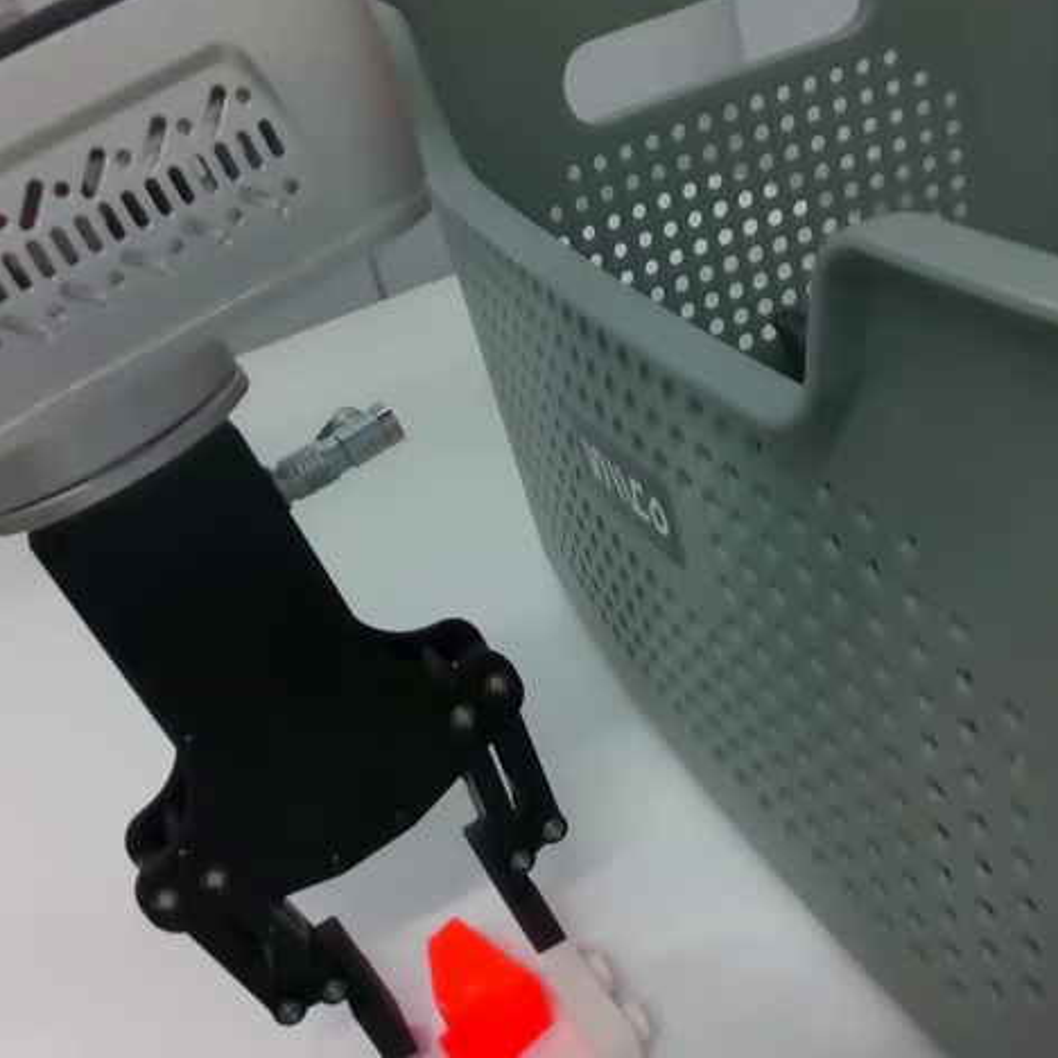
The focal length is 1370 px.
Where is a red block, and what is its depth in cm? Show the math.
Location: (493, 1002)
Opposite edges: (437, 996), (540, 980)
Span in pixels = √((540 - 437)² + (996 - 980)²) = 104 px
True span ≈ 2.4 cm
Depth = focal length × true span / span in pixels = 1370 × 2.4 / 104 = 31.6 cm
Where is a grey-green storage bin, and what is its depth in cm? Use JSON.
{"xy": [950, 595], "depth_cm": 20.0}
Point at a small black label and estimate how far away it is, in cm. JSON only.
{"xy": [634, 491], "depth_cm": 30.5}
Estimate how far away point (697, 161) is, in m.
0.469
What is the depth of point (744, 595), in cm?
26.9
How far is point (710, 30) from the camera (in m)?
0.774
